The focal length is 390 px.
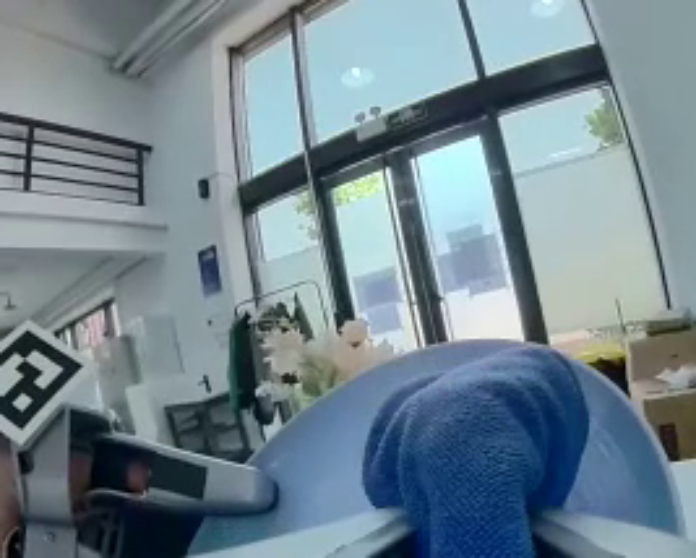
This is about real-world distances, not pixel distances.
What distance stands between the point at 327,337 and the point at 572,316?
245.3 cm

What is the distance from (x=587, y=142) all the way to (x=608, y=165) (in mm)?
239

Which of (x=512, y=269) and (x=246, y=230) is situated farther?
(x=246, y=230)

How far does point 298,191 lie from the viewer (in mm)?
3766

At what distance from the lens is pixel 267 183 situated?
3953 millimetres

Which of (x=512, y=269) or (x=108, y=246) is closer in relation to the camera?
(x=512, y=269)

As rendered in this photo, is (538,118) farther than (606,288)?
Yes

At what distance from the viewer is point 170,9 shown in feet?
13.139

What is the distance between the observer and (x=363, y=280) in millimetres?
3383

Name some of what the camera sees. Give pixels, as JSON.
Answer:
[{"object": "blue cloth", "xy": [475, 431]}]

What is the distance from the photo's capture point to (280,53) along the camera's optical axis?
4.086 metres

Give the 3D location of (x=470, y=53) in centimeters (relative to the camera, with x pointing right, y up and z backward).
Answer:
(88.8, 185.3, -288.2)

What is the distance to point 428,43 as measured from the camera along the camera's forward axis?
311.1 centimetres

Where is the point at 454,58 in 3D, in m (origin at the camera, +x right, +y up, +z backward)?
(0.782, 1.835, -2.972)

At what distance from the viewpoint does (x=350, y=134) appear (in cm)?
339.9

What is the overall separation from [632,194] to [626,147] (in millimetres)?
351

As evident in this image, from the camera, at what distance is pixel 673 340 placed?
1559 mm

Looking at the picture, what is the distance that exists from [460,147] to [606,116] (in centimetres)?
113.5
